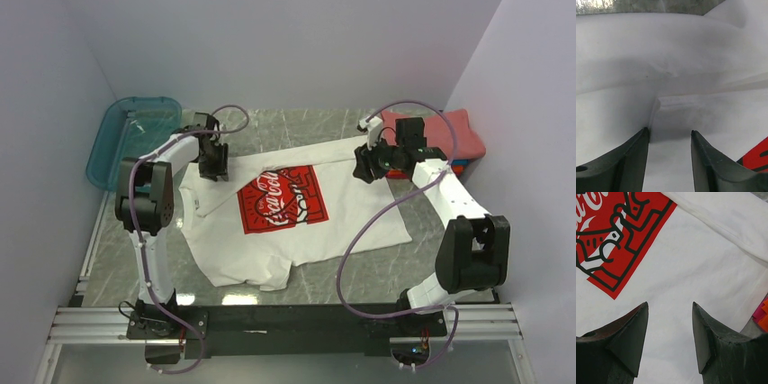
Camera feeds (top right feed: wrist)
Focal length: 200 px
Side of the white t-shirt at <593, 64> with respect to the end effector: left or right?
A) right
B) left
Answer:
B)
What's the forward offset of the white t-shirt at <593, 64> from the fingertips along the tool axis?
Answer:
0.7 centimeters.
